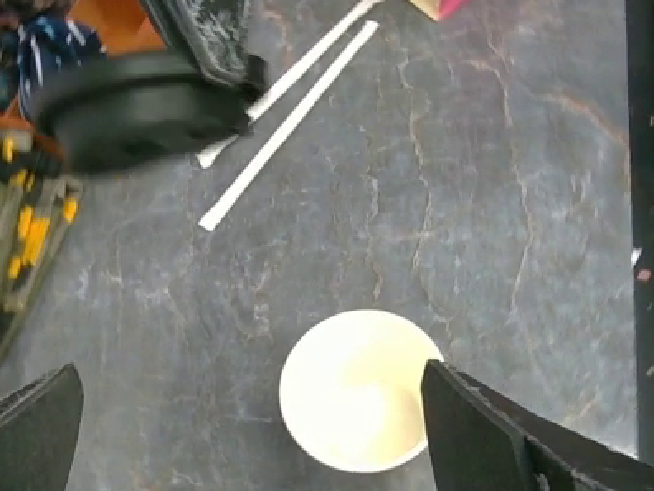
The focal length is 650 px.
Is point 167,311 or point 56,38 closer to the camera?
point 167,311

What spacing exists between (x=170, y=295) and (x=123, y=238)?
7.3 cm

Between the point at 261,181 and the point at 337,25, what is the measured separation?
0.567 ft

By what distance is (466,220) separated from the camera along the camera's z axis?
1.602 ft

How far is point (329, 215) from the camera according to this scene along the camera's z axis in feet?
1.663

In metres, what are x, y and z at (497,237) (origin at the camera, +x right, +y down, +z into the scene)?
(0.120, -0.005, 0.478)

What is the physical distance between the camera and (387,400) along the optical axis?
0.426m

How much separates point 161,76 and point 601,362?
1.114ft

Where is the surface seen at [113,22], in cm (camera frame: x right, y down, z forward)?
(-20.3, -21.1, 61.2)

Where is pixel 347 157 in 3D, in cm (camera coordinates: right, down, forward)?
(1.5, -6.9, 53.2)

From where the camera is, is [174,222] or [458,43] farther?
[458,43]

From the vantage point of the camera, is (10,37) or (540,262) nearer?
(540,262)

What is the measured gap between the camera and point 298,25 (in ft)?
2.015

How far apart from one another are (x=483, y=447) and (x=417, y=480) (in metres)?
0.311

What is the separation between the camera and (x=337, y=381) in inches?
15.71

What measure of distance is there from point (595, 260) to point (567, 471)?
40.2cm

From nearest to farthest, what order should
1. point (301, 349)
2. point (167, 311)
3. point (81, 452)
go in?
point (301, 349) → point (81, 452) → point (167, 311)

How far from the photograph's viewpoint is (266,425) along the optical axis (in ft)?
1.413

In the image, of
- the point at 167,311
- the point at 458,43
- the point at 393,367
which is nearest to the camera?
the point at 393,367

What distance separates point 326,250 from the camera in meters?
0.492

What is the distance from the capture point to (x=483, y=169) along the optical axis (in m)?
0.508

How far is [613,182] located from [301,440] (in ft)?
0.994

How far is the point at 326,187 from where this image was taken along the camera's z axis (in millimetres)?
520
